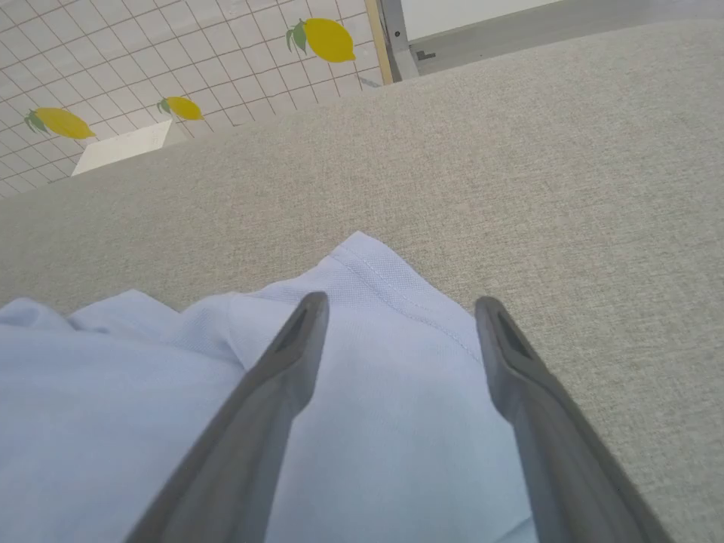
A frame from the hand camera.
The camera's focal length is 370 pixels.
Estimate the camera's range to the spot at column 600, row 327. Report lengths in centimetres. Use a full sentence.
The spot at column 600, row 327 is at a depth of 14.9 centimetres.

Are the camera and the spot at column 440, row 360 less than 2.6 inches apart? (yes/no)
No.

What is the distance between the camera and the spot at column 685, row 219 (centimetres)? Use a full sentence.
In this image, the depth of the spot at column 685, row 219 is roughly 16.6 centimetres.

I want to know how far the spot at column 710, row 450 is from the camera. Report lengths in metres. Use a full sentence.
The range from the camera to the spot at column 710, row 450 is 0.119 metres.

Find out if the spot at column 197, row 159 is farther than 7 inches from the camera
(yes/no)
Yes.

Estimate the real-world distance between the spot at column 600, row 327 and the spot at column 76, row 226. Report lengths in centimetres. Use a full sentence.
The spot at column 76, row 226 lies at a distance from the spot at column 600, row 327 of about 34.4 centimetres.

